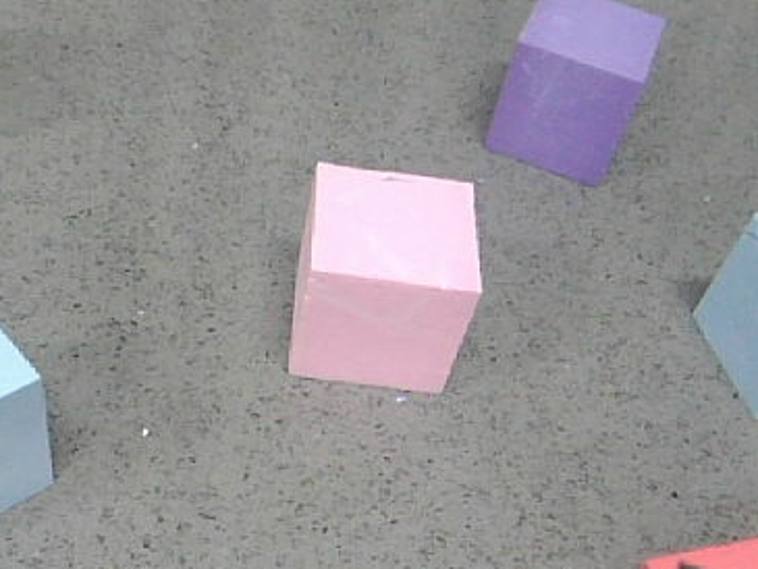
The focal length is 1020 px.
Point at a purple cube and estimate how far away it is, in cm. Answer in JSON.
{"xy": [578, 71], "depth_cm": 46.1}
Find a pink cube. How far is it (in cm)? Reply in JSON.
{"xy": [389, 254], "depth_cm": 36.7}
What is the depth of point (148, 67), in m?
0.51
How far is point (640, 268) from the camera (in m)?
0.47
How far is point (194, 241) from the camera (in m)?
0.44
